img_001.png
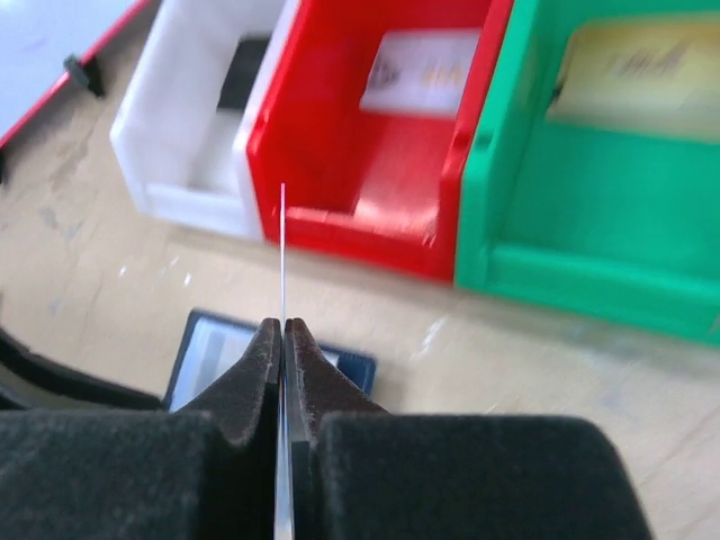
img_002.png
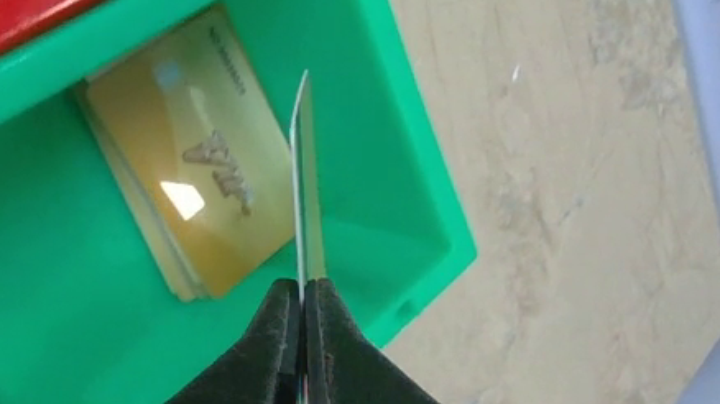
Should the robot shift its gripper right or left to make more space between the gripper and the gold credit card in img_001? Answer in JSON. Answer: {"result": "left"}
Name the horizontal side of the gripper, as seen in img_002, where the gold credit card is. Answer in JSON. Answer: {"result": "left"}
